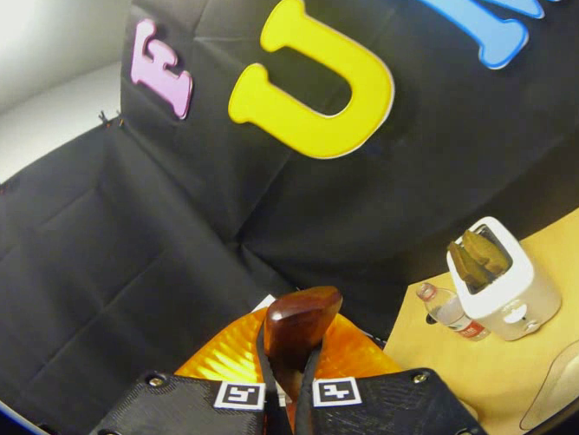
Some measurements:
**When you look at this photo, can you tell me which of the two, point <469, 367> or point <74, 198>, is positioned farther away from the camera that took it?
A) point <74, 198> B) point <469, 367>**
A

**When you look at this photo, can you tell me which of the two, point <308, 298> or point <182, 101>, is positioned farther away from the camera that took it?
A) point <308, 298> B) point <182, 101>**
B

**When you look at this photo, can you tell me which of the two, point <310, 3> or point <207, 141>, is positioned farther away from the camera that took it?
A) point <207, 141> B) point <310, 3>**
A

